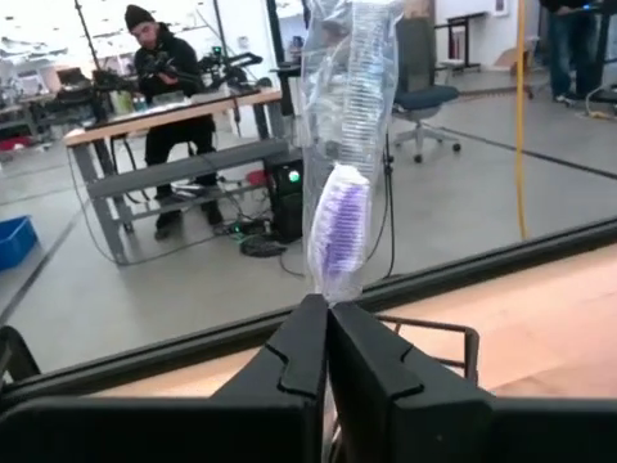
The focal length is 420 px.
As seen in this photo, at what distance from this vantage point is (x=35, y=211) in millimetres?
3692

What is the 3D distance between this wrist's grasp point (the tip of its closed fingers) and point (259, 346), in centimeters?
26.8

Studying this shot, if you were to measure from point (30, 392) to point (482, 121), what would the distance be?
4358mm

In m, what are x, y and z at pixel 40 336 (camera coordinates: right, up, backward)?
(-1.304, -0.509, -1.928)

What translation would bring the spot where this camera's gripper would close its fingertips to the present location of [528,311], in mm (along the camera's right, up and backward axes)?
(179, -47, -246)

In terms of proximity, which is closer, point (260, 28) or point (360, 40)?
point (360, 40)

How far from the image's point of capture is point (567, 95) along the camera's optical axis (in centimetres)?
405.8

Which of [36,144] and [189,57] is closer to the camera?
[189,57]

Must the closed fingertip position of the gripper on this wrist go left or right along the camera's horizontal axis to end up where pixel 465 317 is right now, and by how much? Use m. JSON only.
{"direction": "right", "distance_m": 0.130}

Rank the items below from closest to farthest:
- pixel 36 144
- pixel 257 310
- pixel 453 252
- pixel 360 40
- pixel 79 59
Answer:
pixel 360 40 < pixel 257 310 < pixel 453 252 < pixel 79 59 < pixel 36 144

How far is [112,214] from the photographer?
2704 millimetres

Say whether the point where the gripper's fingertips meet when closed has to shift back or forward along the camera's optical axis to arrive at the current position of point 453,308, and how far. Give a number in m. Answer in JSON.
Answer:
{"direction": "forward", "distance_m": 0.264}

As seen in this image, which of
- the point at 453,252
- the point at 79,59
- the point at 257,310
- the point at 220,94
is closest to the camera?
the point at 257,310

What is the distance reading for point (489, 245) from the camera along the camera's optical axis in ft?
6.908

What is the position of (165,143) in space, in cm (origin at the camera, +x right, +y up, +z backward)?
(-91.1, 55.8, -259.0)

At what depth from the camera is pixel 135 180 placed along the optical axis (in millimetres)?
2378

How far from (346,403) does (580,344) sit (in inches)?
11.96

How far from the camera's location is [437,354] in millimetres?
325

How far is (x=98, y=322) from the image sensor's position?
1966mm

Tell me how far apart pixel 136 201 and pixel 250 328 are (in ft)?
9.244

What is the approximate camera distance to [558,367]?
299 millimetres

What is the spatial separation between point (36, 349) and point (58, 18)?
423.8cm

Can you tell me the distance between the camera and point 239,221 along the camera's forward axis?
8.793 ft

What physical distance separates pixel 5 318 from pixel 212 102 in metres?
1.625

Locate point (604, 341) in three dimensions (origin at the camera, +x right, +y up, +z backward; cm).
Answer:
(21.6, -8.1, -31.5)

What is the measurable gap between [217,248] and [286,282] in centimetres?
66.5

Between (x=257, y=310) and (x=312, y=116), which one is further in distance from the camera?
(x=257, y=310)
